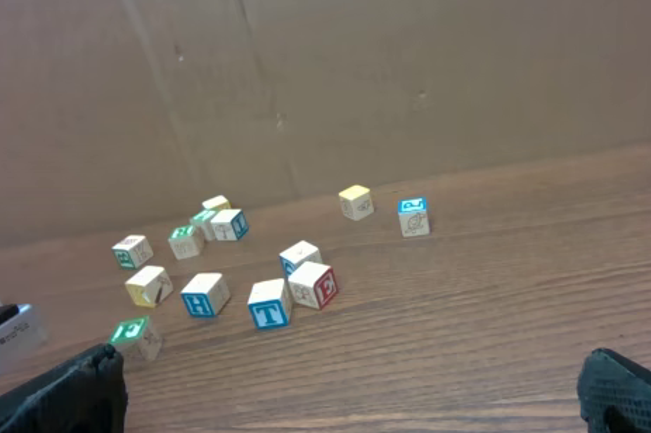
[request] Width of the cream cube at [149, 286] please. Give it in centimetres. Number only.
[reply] 4.4
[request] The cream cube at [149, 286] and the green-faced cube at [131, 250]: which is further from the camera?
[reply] green-faced cube
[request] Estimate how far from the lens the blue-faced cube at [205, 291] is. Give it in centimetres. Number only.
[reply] 42.7
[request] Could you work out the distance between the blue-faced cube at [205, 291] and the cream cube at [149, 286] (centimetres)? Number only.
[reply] 8.4
